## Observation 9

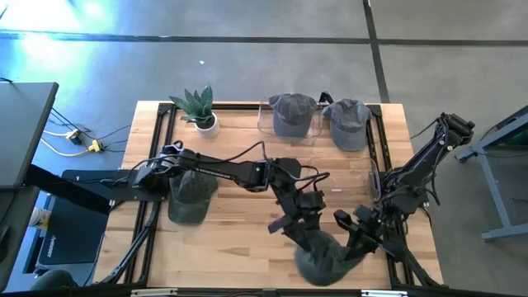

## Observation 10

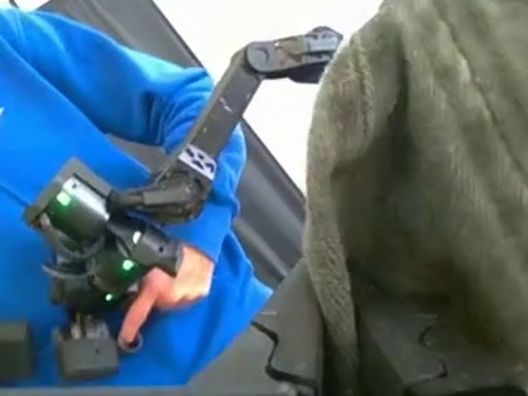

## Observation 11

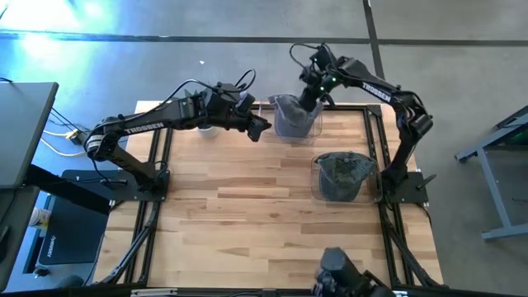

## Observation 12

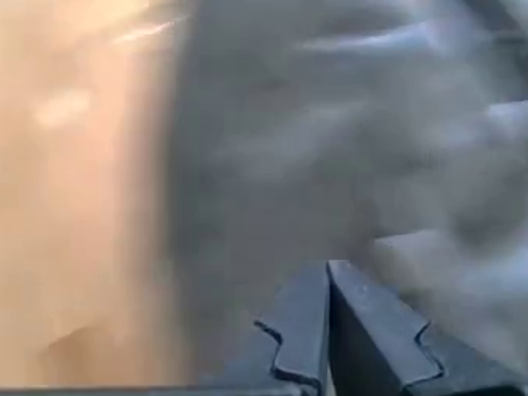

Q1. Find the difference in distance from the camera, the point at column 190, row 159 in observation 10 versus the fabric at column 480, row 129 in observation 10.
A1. ~49.5 cm

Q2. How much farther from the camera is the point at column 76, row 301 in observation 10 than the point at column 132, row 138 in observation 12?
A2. 24.5 cm

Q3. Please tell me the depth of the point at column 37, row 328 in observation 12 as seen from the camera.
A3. ~32.3 cm

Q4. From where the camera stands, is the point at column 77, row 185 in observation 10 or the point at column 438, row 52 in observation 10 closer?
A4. the point at column 438, row 52 in observation 10

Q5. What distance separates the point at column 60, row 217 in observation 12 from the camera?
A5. ~33.8 cm

